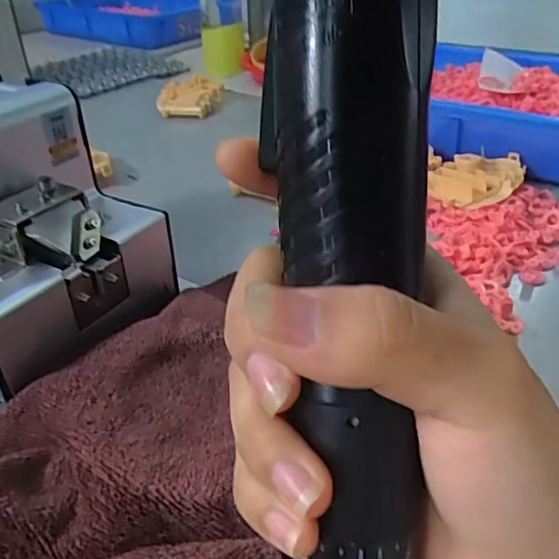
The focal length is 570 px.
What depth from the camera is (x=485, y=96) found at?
1.975 feet

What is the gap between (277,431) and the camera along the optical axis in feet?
0.415

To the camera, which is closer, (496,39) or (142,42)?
(142,42)

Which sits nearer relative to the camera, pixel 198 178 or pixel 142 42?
pixel 198 178

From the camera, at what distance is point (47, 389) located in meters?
0.257

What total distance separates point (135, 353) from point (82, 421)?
0.046 m

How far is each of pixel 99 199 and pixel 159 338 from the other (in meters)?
0.116

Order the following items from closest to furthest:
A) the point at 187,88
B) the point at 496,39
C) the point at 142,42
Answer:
the point at 187,88 → the point at 142,42 → the point at 496,39

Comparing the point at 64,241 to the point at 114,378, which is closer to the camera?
the point at 114,378

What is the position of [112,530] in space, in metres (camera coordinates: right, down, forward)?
(-0.061, 0.092, 0.210)

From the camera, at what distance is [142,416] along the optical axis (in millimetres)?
244

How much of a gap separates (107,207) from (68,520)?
18.9 centimetres

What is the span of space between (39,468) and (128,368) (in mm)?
55

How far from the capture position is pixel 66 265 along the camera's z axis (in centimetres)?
29.0

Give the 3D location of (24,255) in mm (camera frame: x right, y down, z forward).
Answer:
(-126, -12, 281)

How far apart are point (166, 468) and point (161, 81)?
2.738 feet

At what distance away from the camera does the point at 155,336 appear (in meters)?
0.281

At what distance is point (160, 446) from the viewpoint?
0.739ft

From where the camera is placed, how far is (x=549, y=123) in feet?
1.622

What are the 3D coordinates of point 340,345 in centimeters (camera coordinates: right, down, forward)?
(1.2, 1.3, 11.1)

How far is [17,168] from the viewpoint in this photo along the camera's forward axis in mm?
312

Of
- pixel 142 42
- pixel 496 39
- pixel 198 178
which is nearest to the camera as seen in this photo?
pixel 198 178
